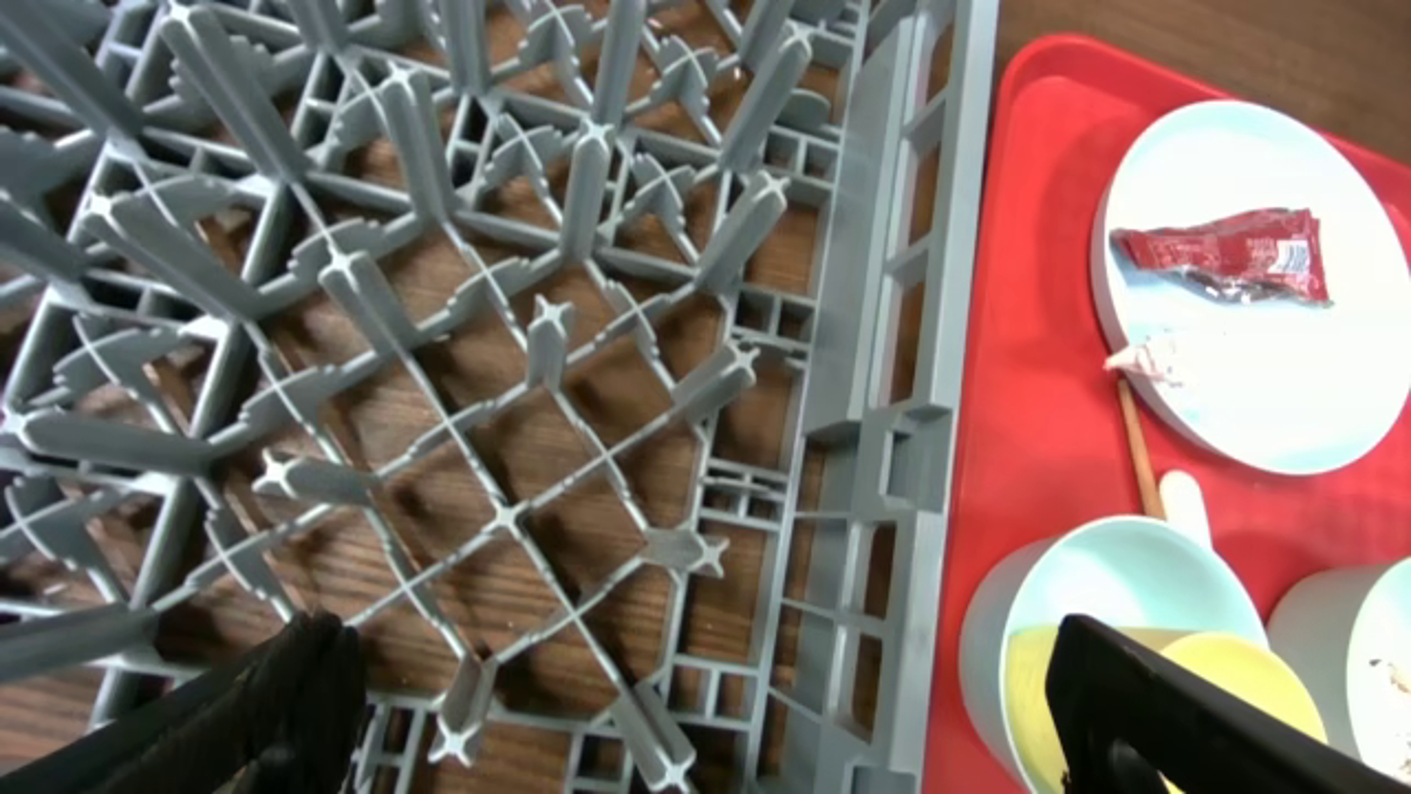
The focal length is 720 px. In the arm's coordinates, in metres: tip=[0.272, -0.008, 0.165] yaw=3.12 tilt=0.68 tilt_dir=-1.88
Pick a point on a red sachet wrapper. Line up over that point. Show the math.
Red sachet wrapper: pixel (1246, 254)
Going straight down, the gripper lands at: (599, 581)
Gap right in the image ≈ 0.303 m
Gap up in the image ≈ 0.150 m
Image right, in the arm's axes = (cos(yaw), sin(yaw)) = (cos(3.12), sin(3.12)) = (-1.000, 0.022)
Image up, in the arm's axes = (-sin(yaw), cos(yaw)) = (-0.022, -1.000)
Move = gap right · image right + gap up · image up = 0.303 · (-1.000, 0.022) + 0.150 · (-0.022, -1.000) = (-0.306, -0.143) m
Target = tip + move = (0.272, -0.008) + (-0.306, -0.143) = (-0.034, -0.151) m
Length of the move = √((-0.306)² + (-0.143)²) = 0.338 m
Lined up already (within 0.02 m)? 0.338 ≥ 0.02, so no
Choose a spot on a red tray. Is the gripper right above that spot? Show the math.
Red tray: pixel (1046, 477)
Going straight down, the gripper lands at: (599, 581)
Gap right in the image ≈ 0.195 m
Gap up in the image ≈ 0.042 m
Image right, in the arm's axes = (cos(yaw), sin(yaw)) = (cos(3.12), sin(3.12)) = (-1.000, 0.022)
Image up, in the arm's axes = (-sin(yaw), cos(yaw)) = (-0.022, -1.000)
Move = gap right · image right + gap up · image up = 0.195 · (-1.000, 0.022) + 0.042 · (-0.022, -1.000) = (-0.196, -0.038) m
Target = tip + move = (0.272, -0.008) + (-0.196, -0.038) = (0.076, -0.046) m
Length of the move = √((-0.196)² + (-0.038)²) = 0.200 m
Lined up (within 0.02 m)? 0.200 ≥ 0.02, so no
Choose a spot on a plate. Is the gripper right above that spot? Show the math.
Plate: pixel (1295, 411)
Going straight down, the gripper lands at: (599, 581)
Gap right in the image ≈ 0.338 m
Gap up in the image ≈ 0.077 m
Image right, in the arm's axes = (cos(yaw), sin(yaw)) = (cos(3.12), sin(3.12)) = (-1.000, 0.022)
Image up, in the arm's axes = (-sin(yaw), cos(yaw)) = (-0.022, -1.000)
Move = gap right · image right + gap up · image up = 0.338 · (-1.000, 0.022) + 0.077 · (-0.022, -1.000) = (-0.340, -0.070) m
Target = tip + move = (0.272, -0.008) + (-0.340, -0.070) = (-0.068, -0.078) m
Length of the move = √((-0.340)² + (-0.070)²) = 0.347 m
Lined up (within 0.02 m)? 0.347 ≥ 0.02, so no
